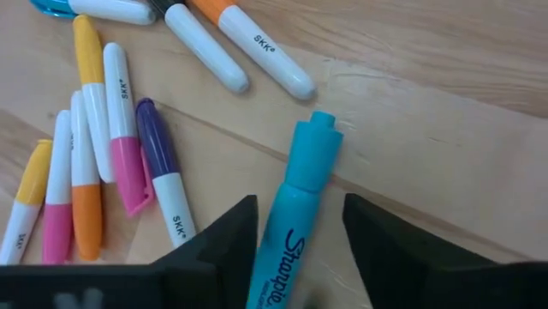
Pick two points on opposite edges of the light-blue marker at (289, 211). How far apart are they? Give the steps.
Physical span ≈ 1.6 cm
Edges: (271, 206), (315, 219)
Span in pixels = √((315 - 271)² + (219 - 206)²) = 46 px
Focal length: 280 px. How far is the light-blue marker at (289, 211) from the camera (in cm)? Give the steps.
Depth = focal length · physical span / span in pixels = 280 · 1.6 / 46 = 9.7 cm
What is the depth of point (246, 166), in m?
0.113
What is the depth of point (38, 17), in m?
0.150
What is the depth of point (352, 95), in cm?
10.1
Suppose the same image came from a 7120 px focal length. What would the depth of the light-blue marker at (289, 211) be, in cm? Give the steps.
Depth = focal length · physical span / span in pixels = 7120 · 1.6 / 46 = 247.7 cm
